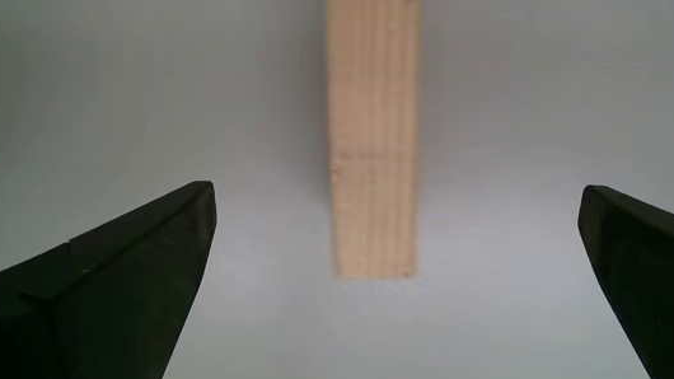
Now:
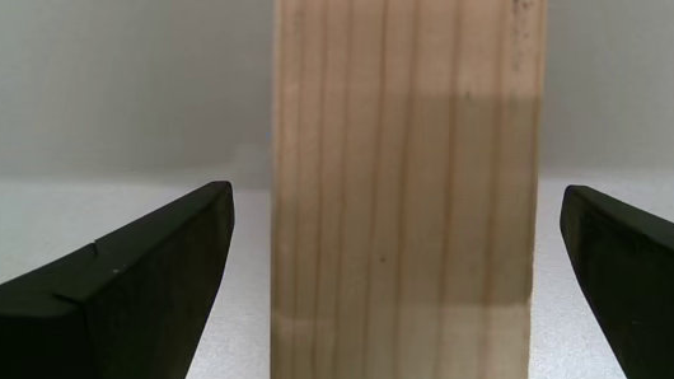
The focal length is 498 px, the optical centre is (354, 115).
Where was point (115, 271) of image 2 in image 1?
on the gripper
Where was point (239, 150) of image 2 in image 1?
[298, 57]
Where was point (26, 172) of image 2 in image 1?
[194, 72]
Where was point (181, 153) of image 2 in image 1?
[269, 59]
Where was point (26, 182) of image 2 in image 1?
[194, 77]
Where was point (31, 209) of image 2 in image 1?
[197, 90]
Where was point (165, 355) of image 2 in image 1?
on the gripper
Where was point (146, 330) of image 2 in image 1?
on the gripper
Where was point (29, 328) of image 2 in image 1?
on the gripper
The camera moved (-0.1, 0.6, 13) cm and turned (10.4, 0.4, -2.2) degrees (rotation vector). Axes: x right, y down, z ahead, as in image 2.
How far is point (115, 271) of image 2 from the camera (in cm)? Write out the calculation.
Same point in image 1: it moves with the camera, so can't triangulate
Depth ~ 6.6 cm
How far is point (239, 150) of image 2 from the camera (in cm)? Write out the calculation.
Same point in image 1: (298, 57)
Lens distortion: small
With the camera's turn undone = (298, 57) rotated by (-10.4, -0.4, 2.2) degrees = (295, 146)
Shift in x = 295 - 239 = 56 px
Pixels from centre = 295 - 354 = -59 px
Depth = (focal length * move right - pixels from centre * move ahead) / shift = (498 * (-0.1) - (-59) * 13) / 56 = (-49.8 - (-767)) / 56 = 717.2 / 56 = 12.8 cm
